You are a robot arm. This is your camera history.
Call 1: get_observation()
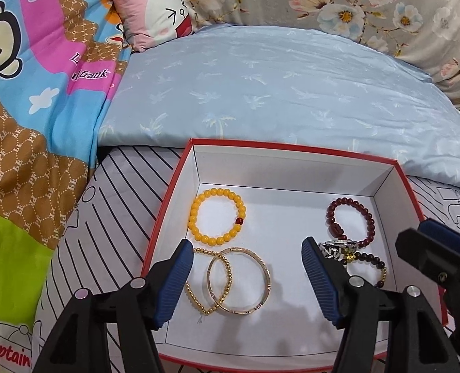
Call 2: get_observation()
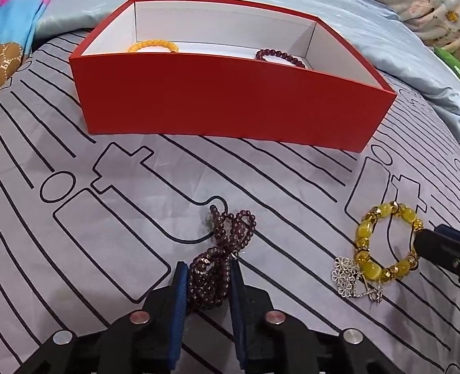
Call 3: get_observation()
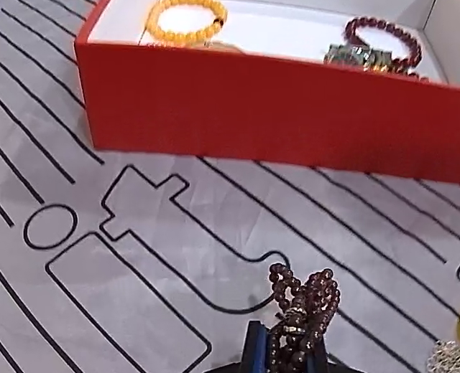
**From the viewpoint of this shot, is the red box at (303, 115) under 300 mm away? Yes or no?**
Yes

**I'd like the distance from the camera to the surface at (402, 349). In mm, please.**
166

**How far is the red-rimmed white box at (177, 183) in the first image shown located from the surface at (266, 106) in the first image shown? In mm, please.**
189

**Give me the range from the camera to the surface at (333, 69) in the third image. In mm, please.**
174

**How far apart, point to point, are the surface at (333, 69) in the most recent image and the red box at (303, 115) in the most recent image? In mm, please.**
29

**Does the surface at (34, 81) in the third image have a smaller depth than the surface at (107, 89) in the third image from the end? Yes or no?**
Yes

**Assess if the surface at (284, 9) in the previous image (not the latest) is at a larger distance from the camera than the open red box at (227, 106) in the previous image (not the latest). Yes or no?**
Yes

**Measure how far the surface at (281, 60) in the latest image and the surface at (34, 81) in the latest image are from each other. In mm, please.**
166

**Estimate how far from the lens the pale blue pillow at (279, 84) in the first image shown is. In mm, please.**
342

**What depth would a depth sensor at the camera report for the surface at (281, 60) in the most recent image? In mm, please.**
174

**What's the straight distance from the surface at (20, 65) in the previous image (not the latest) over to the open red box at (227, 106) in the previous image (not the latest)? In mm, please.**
331

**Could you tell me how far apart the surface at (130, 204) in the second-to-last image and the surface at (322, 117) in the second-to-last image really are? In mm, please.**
141

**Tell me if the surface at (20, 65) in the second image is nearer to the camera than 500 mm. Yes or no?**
Yes

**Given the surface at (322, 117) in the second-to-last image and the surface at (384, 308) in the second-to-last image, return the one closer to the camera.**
surface at (384, 308) in the second-to-last image

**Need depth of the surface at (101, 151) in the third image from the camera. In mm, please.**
223

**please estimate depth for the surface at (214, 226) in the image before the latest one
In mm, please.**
140

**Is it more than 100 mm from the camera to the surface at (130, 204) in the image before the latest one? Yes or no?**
Yes

